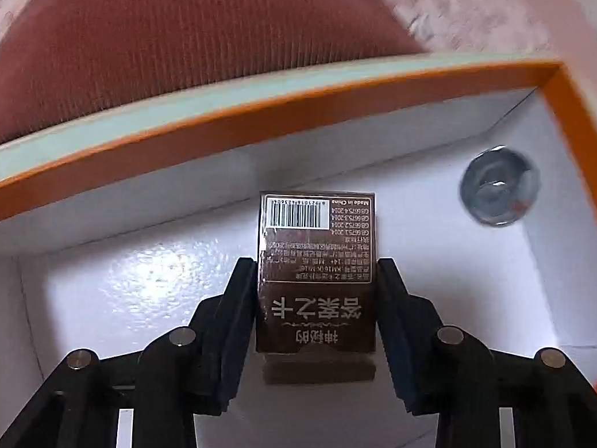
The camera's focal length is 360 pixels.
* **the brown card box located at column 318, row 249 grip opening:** 0.04 m
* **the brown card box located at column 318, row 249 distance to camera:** 0.11 m
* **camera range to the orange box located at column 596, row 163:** 0.10 m
